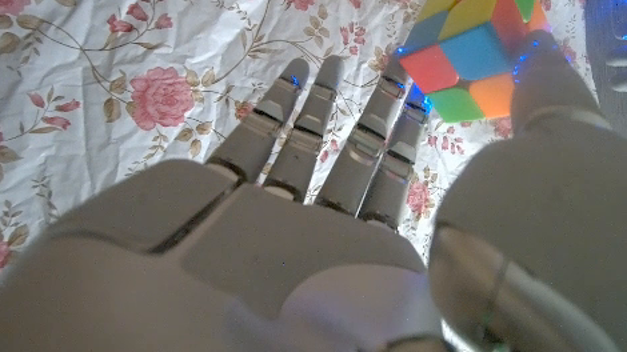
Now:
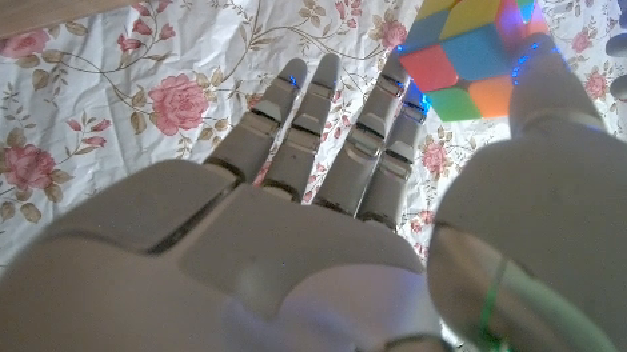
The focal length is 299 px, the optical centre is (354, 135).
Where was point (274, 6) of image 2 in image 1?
[279, 18]
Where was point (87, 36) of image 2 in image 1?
[74, 9]
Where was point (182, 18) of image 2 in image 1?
[182, 10]
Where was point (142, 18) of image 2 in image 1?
[139, 2]
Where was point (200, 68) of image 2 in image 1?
[192, 65]
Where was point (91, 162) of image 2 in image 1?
[47, 144]
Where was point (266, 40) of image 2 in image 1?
[266, 50]
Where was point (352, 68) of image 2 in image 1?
[349, 94]
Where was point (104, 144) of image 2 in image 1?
[67, 127]
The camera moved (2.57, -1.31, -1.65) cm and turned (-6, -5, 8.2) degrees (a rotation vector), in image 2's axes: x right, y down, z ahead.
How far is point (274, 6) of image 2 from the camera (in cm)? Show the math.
In image 1: (279, 18)
Lens distortion: small, but non-square pixels can throw off triangulation
Estimated depth ≈ 50.6 cm
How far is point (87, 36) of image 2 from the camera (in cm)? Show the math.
In image 1: (74, 9)
Lens distortion: small, but non-square pixels can throw off triangulation
Estimated depth ≈ 41.2 cm
